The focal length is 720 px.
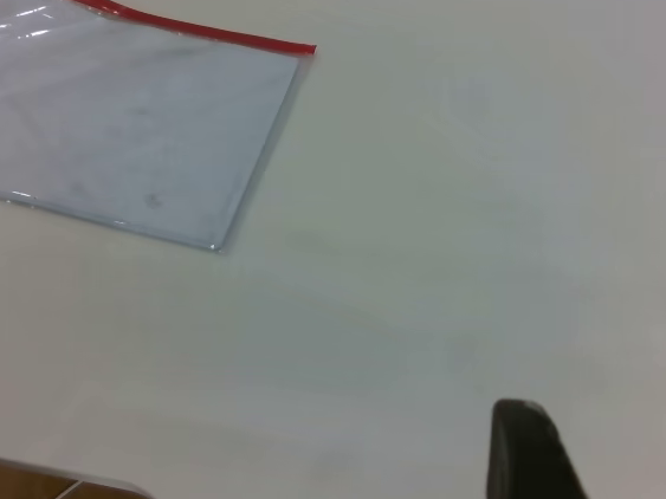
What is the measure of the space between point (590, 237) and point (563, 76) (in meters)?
0.17

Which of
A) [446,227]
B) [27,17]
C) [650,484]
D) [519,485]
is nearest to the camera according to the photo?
[519,485]

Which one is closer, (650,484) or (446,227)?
(650,484)

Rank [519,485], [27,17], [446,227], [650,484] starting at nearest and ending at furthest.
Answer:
[519,485] → [650,484] → [446,227] → [27,17]

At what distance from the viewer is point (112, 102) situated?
0.63m

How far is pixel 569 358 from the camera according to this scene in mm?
505

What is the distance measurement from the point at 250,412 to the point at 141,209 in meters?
0.19

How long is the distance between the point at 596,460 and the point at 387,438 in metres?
0.14

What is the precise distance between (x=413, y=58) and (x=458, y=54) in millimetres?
41

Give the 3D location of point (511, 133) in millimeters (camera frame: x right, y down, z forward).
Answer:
(150, -98, 607)

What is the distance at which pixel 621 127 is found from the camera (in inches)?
23.95

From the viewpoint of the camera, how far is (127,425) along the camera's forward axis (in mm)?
485

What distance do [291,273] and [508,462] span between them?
44.1 cm

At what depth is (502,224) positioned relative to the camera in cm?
56.1

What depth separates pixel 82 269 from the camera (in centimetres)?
54.6

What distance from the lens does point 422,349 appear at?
0.51m

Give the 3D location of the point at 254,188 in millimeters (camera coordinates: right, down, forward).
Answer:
(-63, -49, 581)

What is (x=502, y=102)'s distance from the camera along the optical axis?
62.4cm

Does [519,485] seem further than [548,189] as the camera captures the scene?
No

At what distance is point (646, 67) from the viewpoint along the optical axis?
642mm

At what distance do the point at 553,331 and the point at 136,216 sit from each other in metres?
0.33

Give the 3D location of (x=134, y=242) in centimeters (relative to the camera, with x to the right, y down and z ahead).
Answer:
(-15.3, -0.5, 55.7)
